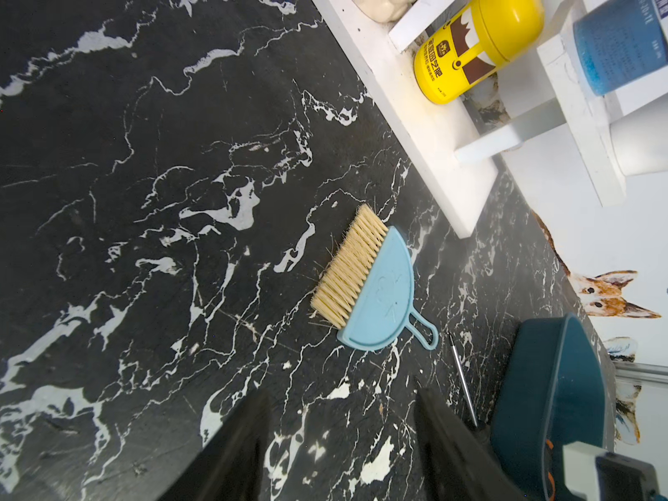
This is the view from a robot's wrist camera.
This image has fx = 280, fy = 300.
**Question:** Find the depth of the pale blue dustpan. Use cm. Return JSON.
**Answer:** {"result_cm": 26.4}

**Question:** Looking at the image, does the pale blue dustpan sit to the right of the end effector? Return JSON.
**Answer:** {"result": true}

